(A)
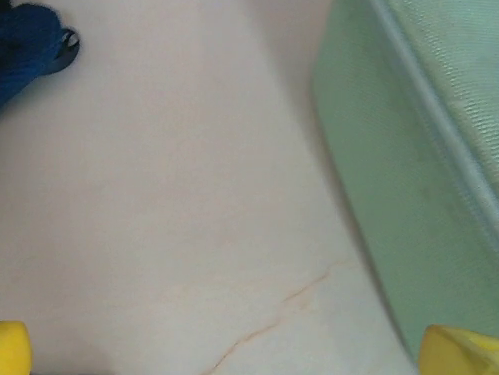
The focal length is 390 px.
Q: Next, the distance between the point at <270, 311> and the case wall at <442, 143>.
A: I get 100 millimetres.
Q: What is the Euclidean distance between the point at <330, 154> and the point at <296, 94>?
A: I get 45 millimetres.
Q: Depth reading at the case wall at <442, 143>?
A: Its depth is about 131 millimetres.
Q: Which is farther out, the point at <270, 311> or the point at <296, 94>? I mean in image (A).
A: The point at <296, 94> sits farther back.
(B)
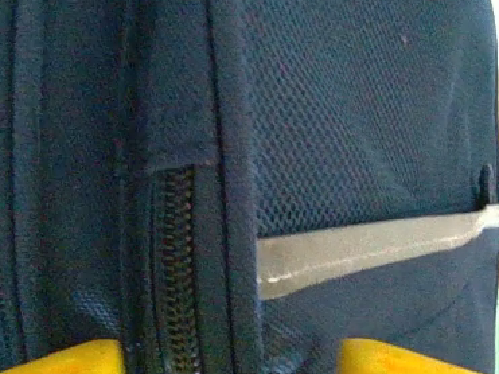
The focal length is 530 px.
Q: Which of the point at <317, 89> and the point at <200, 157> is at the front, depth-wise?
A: Pretty sure it's the point at <200, 157>.
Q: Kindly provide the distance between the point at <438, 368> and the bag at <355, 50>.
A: Approximately 78 millimetres.
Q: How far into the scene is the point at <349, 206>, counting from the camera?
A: Close to 121 millimetres.
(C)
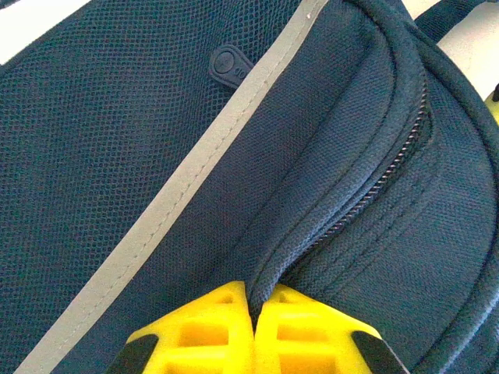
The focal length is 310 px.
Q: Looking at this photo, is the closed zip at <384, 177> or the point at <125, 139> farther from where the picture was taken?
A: The point at <125, 139>.
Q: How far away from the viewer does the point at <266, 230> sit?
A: Around 89 millimetres.
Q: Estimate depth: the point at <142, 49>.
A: Maybe 117 millimetres.
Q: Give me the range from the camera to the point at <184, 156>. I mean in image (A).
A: I'd say 213 millimetres.
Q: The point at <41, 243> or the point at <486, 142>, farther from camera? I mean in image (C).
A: The point at <41, 243> lies farther out.
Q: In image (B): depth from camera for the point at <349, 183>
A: Looks like 121 millimetres.
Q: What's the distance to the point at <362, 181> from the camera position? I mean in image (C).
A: The depth is 74 millimetres.
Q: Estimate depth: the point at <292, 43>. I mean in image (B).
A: The depth is 105 millimetres.
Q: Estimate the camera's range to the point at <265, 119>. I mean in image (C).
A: Somewhere near 99 millimetres.
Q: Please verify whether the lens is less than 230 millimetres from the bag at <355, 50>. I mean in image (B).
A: Yes.
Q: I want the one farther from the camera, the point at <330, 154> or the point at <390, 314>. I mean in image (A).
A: That's the point at <330, 154>.
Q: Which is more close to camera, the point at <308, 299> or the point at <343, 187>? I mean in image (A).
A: The point at <308, 299> is closer.
